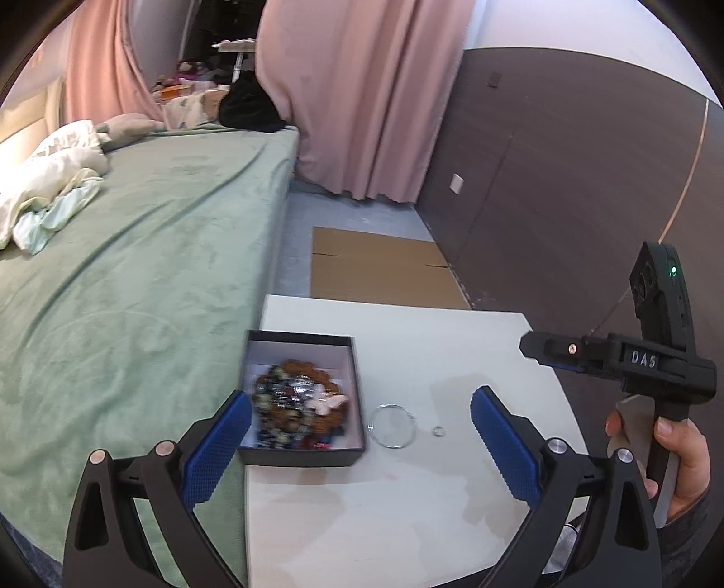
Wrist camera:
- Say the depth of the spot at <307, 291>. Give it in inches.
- Approximately 41.4 in.
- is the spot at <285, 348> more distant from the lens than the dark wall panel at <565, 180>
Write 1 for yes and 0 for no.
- 0
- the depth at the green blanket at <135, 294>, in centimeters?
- 31.0 cm, roughly.
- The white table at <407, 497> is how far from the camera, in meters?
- Around 0.224 m.
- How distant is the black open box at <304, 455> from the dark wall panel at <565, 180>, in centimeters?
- I'd say 98.0 cm.
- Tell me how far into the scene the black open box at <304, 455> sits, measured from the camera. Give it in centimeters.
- About 19.4 cm.
